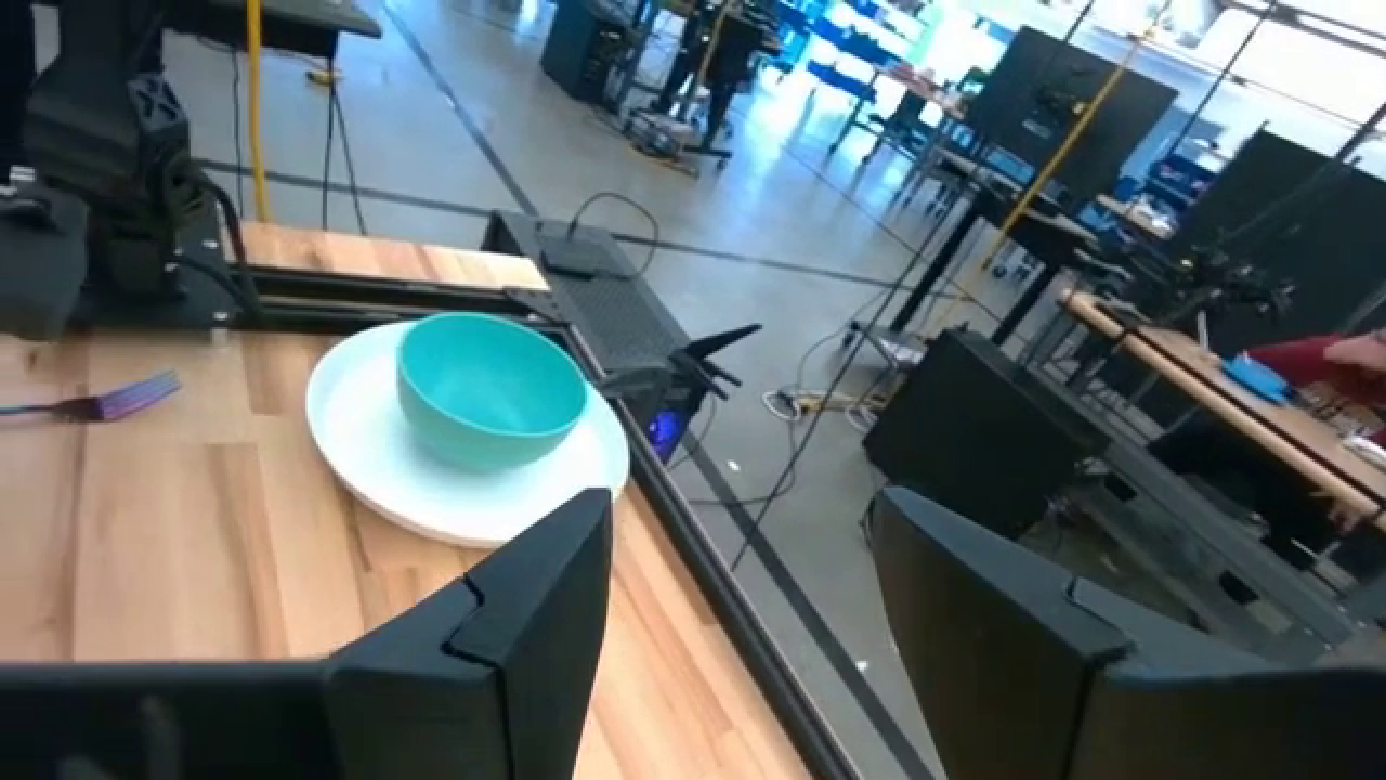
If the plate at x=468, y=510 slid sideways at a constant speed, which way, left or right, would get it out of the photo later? right
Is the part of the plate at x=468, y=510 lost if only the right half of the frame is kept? yes
